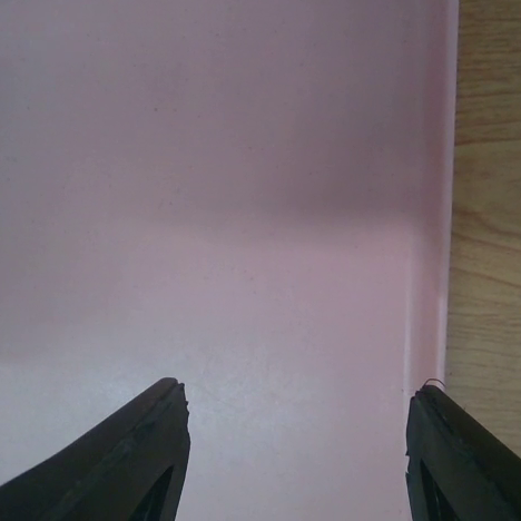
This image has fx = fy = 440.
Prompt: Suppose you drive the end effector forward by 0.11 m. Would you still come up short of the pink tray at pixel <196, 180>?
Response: No.

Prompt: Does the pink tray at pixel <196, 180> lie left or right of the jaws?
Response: Left.

